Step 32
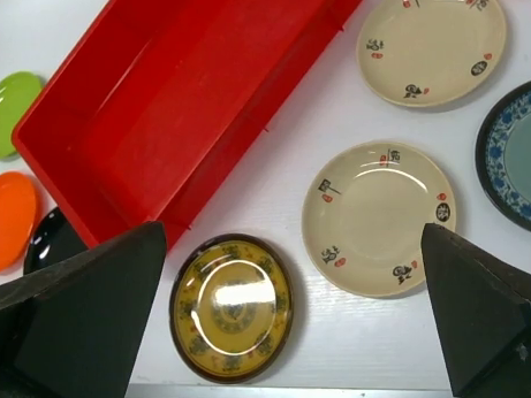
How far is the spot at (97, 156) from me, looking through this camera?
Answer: 648 mm.
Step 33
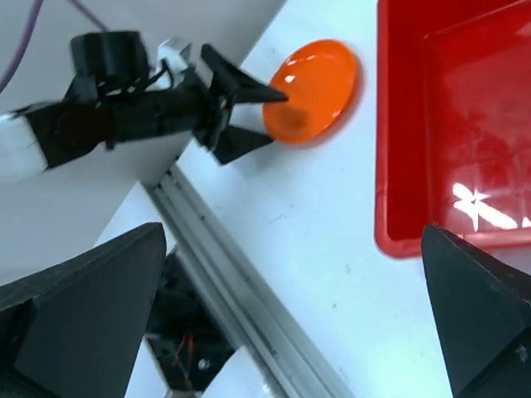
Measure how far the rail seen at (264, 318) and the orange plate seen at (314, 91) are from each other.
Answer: 294 mm.
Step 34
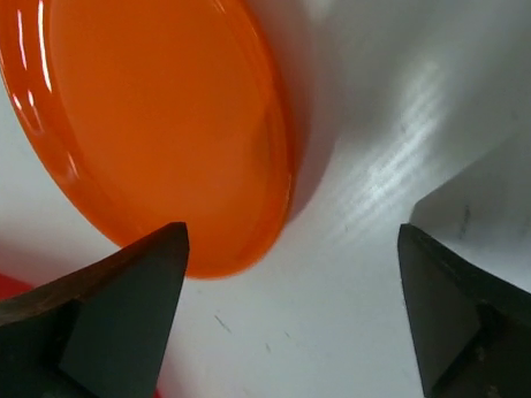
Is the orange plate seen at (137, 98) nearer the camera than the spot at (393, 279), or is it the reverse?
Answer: The spot at (393, 279).
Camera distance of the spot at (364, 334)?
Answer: 187 mm.
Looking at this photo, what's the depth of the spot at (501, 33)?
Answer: 107 mm.
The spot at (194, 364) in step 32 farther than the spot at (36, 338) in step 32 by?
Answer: 399 mm.
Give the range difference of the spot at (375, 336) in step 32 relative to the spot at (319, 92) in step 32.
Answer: -89 mm.
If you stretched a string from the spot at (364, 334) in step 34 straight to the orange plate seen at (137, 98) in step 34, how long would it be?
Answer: 136 mm.
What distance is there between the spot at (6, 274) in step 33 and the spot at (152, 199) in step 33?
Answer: 277 mm.
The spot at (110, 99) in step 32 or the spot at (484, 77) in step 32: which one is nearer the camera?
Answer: The spot at (484, 77) in step 32.
